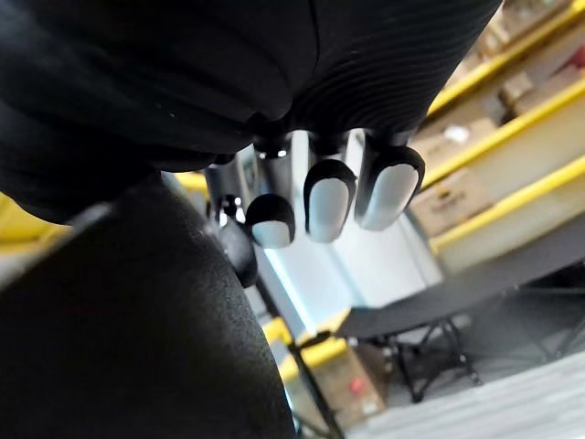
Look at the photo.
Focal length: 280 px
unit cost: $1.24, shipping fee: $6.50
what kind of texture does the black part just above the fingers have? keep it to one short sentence it has fine ridges running across it.
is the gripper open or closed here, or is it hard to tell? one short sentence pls it's hard to tell, since only the fingers pointing down are clear and the rest of the hand is dark and blurry.
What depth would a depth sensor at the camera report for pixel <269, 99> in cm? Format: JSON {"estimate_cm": 6.4}
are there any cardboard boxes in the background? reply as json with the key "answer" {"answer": "yes"}
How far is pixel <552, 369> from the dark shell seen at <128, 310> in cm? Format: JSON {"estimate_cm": 162.4}
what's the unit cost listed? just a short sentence the unit cost is $1.24.
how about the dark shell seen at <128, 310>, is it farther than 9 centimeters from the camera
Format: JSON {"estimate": false}
